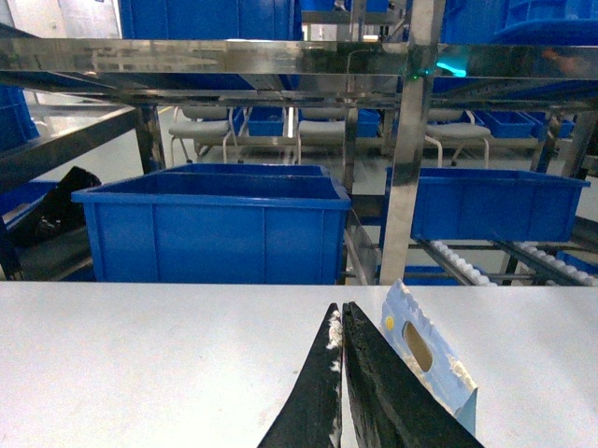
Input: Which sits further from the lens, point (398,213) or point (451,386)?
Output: point (398,213)
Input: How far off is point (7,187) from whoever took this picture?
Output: 0.692 meters
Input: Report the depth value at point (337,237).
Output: 0.639 meters
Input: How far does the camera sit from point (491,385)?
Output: 0.418 meters
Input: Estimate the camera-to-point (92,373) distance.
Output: 0.427 meters
